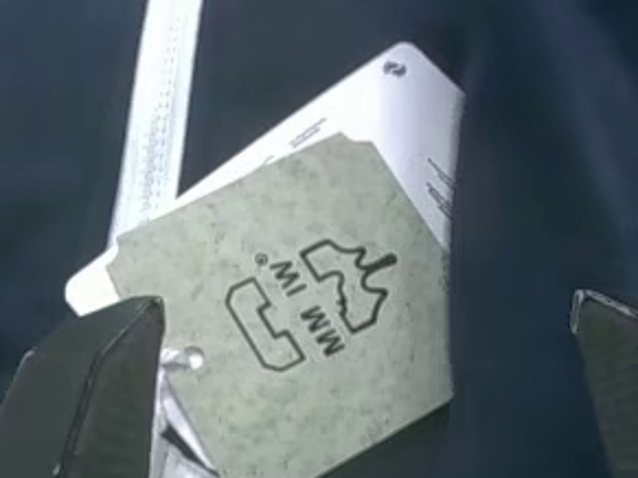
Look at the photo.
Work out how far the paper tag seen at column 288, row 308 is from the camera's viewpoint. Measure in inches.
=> Around 6.8in.
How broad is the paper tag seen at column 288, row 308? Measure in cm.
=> Around 6.1cm.
